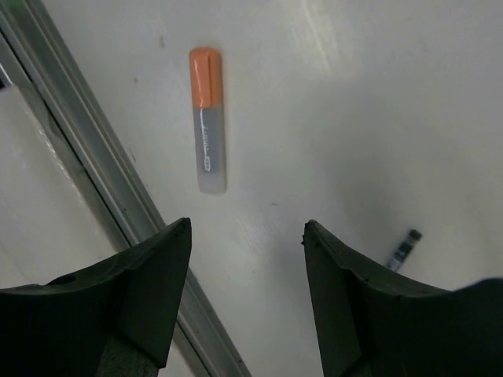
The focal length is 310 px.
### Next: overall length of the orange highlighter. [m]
close to 0.121m

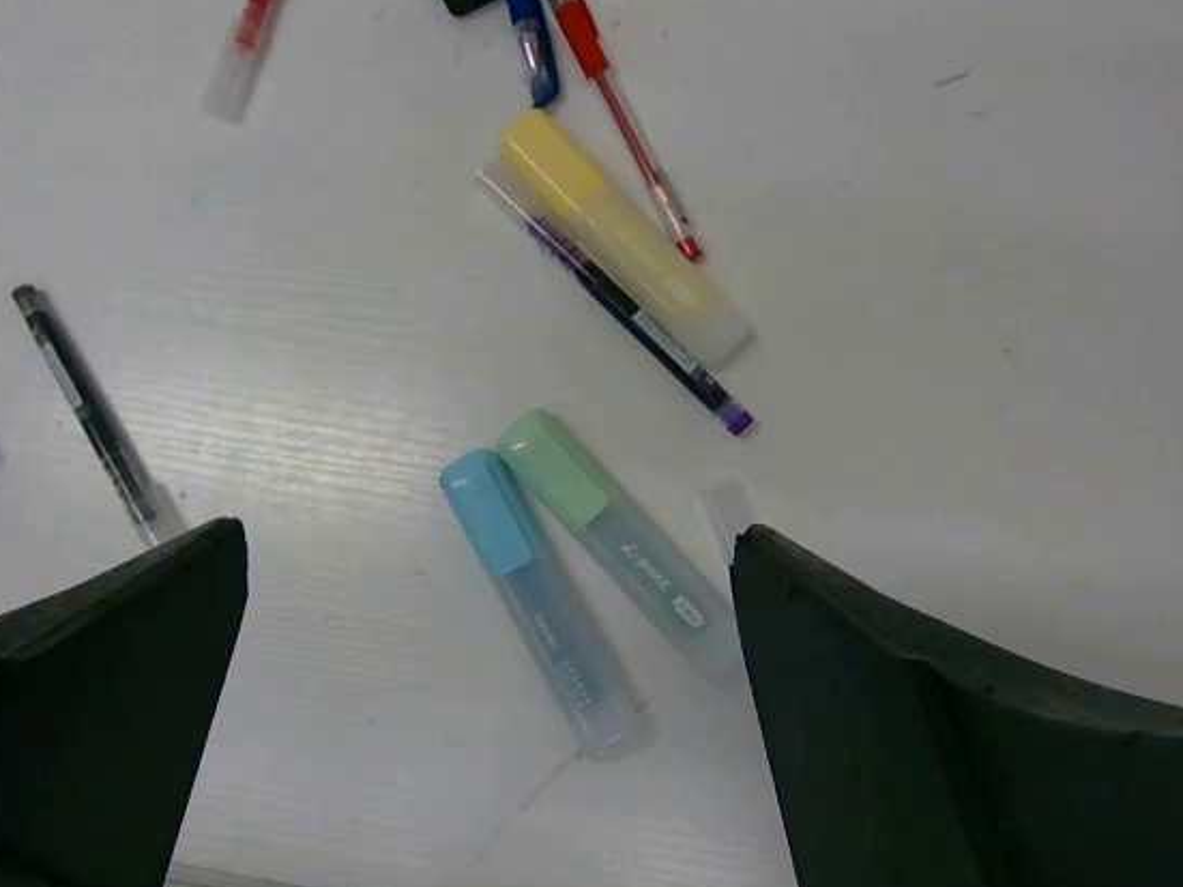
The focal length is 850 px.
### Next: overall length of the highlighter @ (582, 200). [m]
close to 0.118m

